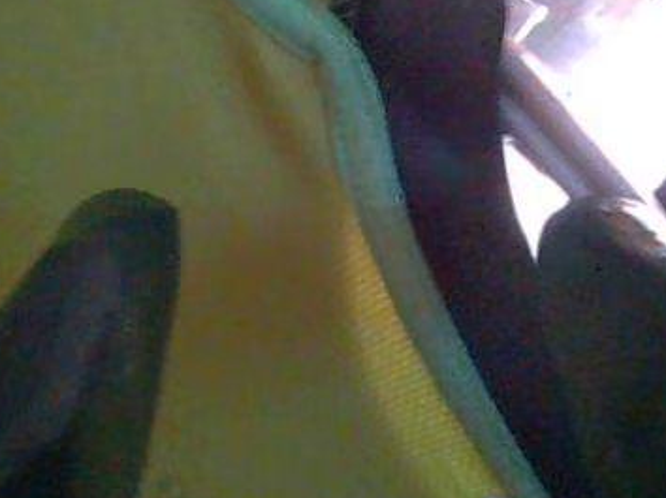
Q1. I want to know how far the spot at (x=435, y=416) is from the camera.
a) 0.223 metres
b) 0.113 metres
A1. b

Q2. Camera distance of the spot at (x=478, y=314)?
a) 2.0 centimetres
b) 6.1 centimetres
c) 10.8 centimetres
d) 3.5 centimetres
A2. c

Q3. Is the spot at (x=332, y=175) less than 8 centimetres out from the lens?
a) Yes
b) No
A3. b

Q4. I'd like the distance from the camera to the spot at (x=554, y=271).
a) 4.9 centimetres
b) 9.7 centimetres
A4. b

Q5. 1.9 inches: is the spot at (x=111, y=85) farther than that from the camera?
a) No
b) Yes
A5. b

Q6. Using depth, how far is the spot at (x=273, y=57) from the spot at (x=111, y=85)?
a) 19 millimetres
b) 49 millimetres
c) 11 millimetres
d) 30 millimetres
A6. d

